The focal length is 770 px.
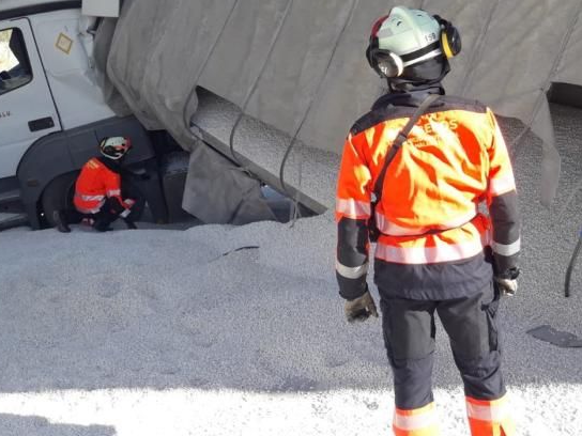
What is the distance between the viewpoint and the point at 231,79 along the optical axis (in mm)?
6573

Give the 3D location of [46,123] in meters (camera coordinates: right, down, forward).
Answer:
(-2.48, -0.96, 7.85)

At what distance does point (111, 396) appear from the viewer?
3952 mm

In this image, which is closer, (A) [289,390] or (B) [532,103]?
(A) [289,390]

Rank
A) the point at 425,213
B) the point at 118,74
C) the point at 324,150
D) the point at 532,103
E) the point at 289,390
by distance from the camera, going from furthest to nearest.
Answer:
the point at 118,74
the point at 324,150
the point at 532,103
the point at 289,390
the point at 425,213

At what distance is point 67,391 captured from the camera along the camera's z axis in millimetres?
4044

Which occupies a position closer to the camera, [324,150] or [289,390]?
[289,390]

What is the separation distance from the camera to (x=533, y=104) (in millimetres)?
4571

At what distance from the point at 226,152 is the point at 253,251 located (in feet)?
4.26

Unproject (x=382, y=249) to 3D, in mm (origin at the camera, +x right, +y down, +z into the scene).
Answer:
(317, 108, 2664)

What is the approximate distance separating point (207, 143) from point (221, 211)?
63 centimetres

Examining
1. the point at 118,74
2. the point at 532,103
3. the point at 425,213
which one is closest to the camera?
the point at 425,213

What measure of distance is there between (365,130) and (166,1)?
207 inches

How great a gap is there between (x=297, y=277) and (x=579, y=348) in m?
2.05

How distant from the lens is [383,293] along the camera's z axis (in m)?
2.67

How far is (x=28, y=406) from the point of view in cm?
395

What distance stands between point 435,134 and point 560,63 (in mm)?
2338

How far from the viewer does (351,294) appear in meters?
2.75

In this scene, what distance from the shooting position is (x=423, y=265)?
257cm

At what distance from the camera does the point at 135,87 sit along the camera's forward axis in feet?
24.4

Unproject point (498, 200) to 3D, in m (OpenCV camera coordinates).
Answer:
(0.72, -0.06, 2.65)

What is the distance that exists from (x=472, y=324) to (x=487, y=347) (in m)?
0.11

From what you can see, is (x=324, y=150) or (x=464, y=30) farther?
(x=324, y=150)
